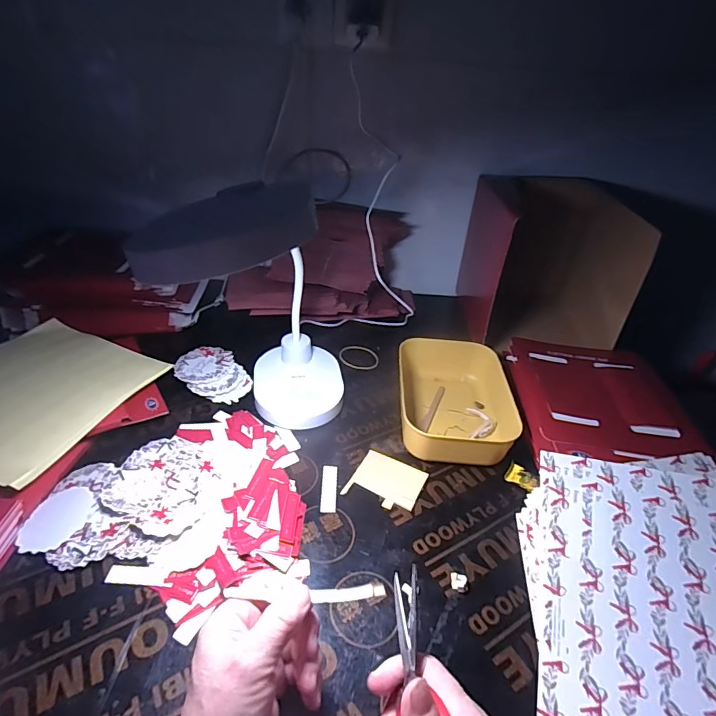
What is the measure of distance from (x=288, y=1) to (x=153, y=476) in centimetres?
68.1

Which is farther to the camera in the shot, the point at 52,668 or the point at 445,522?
the point at 445,522

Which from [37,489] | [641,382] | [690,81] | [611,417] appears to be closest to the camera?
[37,489]

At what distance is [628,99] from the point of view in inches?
35.70

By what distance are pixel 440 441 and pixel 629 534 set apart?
19.9 centimetres

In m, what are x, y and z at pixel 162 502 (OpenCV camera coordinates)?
(-0.194, 0.143, 0.429)

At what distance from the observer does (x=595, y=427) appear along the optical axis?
53.2 cm

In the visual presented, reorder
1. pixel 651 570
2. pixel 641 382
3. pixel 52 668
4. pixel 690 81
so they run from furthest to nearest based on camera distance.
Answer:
pixel 690 81 > pixel 641 382 > pixel 651 570 > pixel 52 668

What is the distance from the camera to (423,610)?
0.39 metres

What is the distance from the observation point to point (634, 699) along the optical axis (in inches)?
12.50

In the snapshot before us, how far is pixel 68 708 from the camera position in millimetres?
315

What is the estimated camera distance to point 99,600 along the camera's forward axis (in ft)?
1.23

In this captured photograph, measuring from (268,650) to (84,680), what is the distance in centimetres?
18.3

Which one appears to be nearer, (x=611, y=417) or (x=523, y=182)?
(x=611, y=417)

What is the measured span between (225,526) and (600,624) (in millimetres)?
338

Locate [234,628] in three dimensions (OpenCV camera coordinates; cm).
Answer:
(-7.9, 17.3, 27.8)

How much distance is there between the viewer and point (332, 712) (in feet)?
1.06

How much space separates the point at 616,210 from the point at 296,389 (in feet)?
1.97

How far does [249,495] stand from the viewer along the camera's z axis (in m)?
0.45

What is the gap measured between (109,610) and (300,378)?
12.78 inches

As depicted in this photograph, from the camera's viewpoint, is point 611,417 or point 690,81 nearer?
point 611,417

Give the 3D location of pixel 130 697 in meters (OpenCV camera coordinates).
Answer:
(-0.170, 0.254, 0.324)

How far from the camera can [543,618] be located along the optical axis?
0.36 metres
